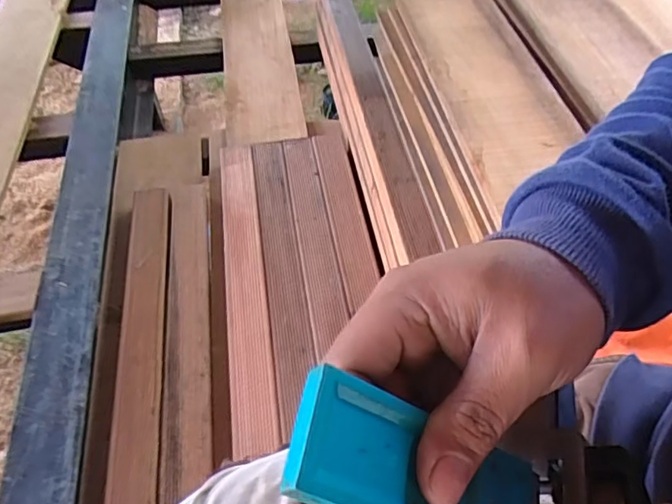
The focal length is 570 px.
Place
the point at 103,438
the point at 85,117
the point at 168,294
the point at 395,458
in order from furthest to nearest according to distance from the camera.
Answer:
the point at 85,117 → the point at 168,294 → the point at 103,438 → the point at 395,458

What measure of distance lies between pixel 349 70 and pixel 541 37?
482 mm

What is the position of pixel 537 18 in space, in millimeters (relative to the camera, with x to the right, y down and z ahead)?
(387, -435, 1101)

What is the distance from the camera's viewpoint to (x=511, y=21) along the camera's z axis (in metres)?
1.100

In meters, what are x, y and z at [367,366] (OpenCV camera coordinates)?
(0.011, 0.039, 0.191)

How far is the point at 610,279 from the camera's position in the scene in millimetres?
207

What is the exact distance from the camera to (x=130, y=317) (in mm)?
1054

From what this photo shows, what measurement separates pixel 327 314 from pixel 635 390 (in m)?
0.709

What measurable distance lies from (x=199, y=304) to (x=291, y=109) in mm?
687

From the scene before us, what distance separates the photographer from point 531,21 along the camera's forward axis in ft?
3.593

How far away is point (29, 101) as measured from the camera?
5.021 ft

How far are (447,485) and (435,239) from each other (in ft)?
2.595

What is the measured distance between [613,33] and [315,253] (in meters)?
0.679

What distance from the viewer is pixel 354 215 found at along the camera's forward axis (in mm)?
1228

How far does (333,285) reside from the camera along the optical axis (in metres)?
1.080

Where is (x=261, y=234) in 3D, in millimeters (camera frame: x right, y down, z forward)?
(-144, -30, 1193)

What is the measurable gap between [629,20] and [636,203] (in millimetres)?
1054

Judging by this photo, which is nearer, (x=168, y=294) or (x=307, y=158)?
(x=168, y=294)

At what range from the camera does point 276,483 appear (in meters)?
0.336

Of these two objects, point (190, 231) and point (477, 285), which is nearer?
point (477, 285)

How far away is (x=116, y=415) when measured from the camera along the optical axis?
937 mm

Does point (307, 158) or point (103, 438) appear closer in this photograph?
point (103, 438)

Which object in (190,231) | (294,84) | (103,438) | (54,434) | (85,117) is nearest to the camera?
(54,434)
